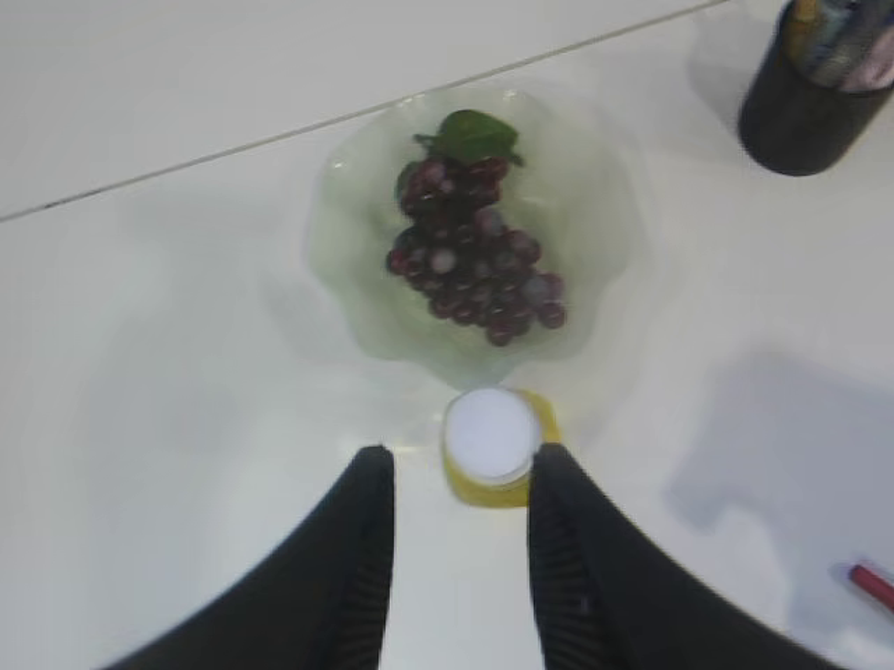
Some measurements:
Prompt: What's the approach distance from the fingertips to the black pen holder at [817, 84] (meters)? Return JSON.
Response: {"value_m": 0.338}

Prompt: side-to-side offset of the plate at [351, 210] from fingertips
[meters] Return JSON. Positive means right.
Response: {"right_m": -0.076}

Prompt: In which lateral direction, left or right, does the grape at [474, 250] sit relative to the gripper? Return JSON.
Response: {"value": "right"}

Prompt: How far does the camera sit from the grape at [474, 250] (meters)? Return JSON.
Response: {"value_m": 0.441}

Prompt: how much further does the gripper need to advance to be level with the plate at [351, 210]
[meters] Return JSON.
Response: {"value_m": 0.394}

